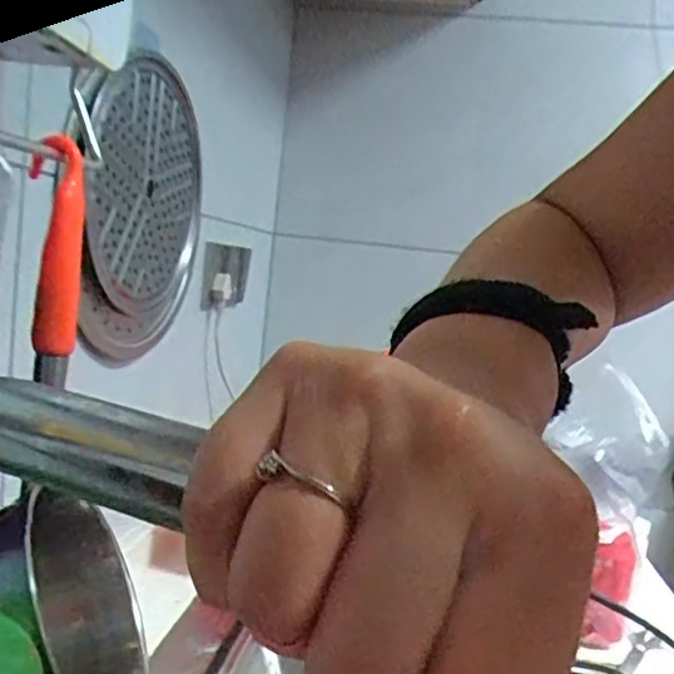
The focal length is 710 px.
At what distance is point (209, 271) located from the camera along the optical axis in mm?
812

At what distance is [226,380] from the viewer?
101.1 cm

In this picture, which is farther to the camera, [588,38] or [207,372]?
[588,38]

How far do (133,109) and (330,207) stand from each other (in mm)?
511

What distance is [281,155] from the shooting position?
96.0 centimetres

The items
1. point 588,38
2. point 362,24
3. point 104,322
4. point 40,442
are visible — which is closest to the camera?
point 40,442

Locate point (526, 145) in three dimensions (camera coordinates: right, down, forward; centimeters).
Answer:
(32.9, -33.1, 123.0)

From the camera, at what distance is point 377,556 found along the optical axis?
0.401 ft

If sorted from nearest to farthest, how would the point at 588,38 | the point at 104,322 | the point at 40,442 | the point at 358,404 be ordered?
the point at 358,404, the point at 40,442, the point at 104,322, the point at 588,38

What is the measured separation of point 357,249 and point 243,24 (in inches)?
18.29

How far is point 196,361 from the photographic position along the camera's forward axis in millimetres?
902

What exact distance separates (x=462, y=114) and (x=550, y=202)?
81.2 cm

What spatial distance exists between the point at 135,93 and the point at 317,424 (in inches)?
19.40

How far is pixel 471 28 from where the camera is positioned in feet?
3.415

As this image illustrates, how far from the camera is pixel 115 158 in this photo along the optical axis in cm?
55.6

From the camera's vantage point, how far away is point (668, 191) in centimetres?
32.5

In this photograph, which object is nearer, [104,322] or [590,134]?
[104,322]

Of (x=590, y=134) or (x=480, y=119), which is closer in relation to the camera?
(x=480, y=119)

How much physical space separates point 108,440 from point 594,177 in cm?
27.2

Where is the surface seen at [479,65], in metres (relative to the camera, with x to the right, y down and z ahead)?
(0.217, -0.414, 1.083)

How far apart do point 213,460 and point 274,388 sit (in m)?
0.019

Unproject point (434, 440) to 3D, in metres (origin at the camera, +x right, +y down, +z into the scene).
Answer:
(0.017, 0.019, 0.128)

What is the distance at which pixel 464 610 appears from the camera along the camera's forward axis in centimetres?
11.8
